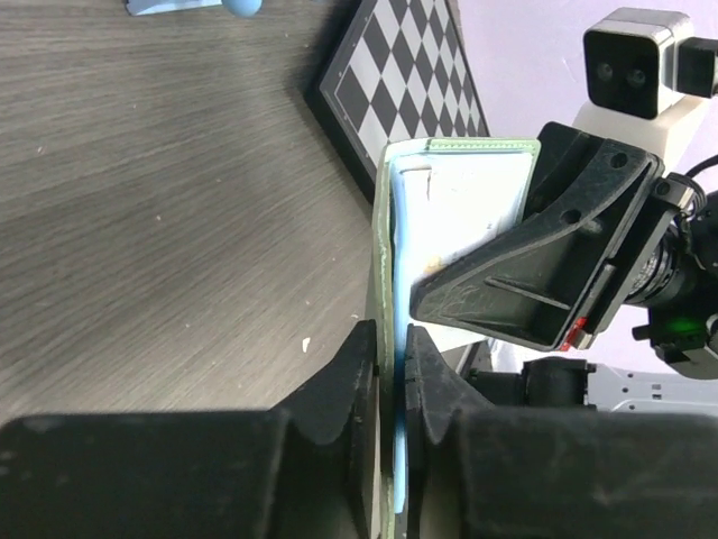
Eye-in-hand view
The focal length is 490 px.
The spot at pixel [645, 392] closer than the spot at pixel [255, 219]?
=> no
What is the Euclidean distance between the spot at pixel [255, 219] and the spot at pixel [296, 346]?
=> approximately 8.6 centimetres
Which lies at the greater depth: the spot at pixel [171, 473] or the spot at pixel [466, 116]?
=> the spot at pixel [466, 116]
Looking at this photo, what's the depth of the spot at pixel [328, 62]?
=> approximately 32.6 centimetres
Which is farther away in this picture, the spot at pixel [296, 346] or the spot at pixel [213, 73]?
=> the spot at pixel [296, 346]
